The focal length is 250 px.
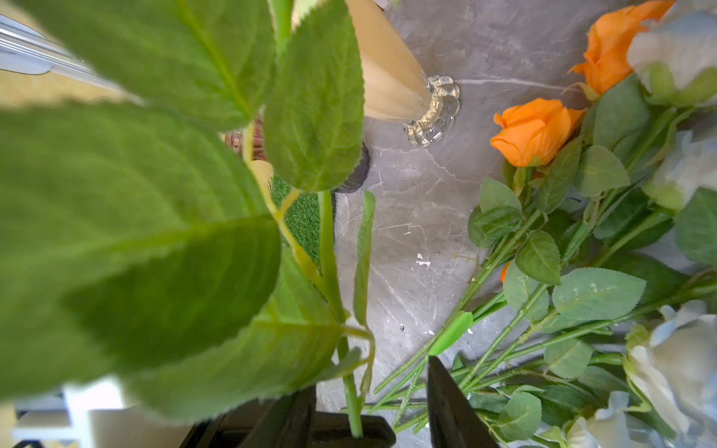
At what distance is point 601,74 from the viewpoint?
0.199 meters

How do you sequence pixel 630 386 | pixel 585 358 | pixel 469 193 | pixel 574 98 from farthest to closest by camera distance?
pixel 469 193
pixel 574 98
pixel 585 358
pixel 630 386

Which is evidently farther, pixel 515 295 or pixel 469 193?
pixel 469 193

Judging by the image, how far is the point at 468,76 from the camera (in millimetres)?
332

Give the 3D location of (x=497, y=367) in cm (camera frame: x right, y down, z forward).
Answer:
(14.0, 14.2, 26.9)

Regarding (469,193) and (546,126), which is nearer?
(546,126)

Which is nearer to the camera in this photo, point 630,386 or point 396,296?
point 630,386

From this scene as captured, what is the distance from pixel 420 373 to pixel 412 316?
0.222 feet

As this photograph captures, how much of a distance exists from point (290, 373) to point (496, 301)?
0.258 meters

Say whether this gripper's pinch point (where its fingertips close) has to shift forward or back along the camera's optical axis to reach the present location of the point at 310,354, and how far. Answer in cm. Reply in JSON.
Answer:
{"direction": "back", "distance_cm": 2.1}

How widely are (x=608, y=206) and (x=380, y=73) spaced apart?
220mm

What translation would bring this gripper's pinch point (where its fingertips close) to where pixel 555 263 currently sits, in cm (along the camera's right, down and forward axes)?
(14.9, -2.2, 10.6)

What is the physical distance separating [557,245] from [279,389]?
0.754 feet

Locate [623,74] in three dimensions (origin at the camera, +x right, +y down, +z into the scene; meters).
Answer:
(0.192, -0.106, 0.188)

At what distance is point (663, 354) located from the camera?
0.493 feet

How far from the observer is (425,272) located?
34.8 cm

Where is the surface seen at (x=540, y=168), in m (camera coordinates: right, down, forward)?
(0.164, -0.050, 0.239)

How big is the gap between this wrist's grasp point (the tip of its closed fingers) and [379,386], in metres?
0.342

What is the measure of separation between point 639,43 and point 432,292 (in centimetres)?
27.5

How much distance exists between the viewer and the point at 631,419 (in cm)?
19.3

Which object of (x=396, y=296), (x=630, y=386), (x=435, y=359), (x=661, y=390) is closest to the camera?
(x=435, y=359)

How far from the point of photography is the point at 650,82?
0.165 meters

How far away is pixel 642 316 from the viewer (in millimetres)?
195

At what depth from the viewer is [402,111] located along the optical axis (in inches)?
11.84

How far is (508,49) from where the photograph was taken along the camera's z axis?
297mm

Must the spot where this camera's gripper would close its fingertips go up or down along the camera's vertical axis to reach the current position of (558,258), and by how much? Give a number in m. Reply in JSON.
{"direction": "up", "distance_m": 0.026}

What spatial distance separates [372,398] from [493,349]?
21.9cm
